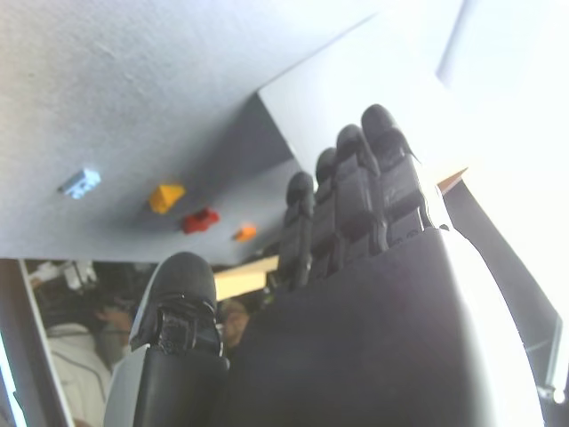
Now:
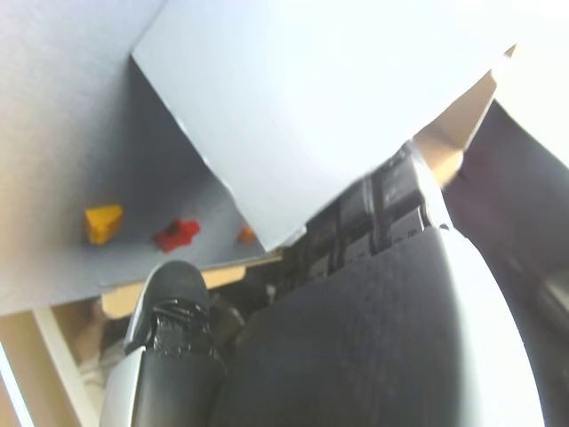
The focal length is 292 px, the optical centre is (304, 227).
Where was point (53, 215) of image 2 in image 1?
[140, 183]
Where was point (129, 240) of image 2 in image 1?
[167, 217]
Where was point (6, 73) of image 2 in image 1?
[189, 86]
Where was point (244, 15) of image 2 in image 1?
[343, 94]
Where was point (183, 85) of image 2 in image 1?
[296, 123]
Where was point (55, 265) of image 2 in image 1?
[109, 224]
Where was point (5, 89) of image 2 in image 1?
[181, 95]
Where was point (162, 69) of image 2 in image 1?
[281, 109]
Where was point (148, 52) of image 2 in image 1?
[271, 95]
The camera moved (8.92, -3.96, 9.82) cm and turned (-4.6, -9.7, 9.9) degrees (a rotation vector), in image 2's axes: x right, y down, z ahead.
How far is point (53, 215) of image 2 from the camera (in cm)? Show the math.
Same point in image 1: (140, 183)
Lens distortion: small
Corrected for the turn = (140, 183) rotated by (4.6, 9.7, -9.9) degrees = (192, 186)
Parallax in x = 192 - 53 = 139 px
Pixels from centre = 192 - 304 = -112 px
Depth = (focal length * move right - pixels from centre * move ahead) / parallax = (292 * 8.92 - (-112) * 9.82) / 139 = (2604.64 - (-1099.84)) / 139 = 3704.48 / 139 = 26.7 cm
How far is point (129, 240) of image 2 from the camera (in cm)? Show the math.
Same point in image 1: (167, 217)
Lens distortion: small
Corrected for the turn = (167, 217) rotated by (4.6, 9.7, -9.9) degrees = (221, 213)
Parallax in x = 221 - 129 = 92 px
Pixels from centre = 221 - 304 = -83 px
Depth = (focal length * move right - pixels from centre * move ahead) / parallax = (292 * 8.92 - (-83) * 9.82) / 92 = (2604.64 - (-815.06)) / 92 = 3419.7 / 92 = 37.2 cm
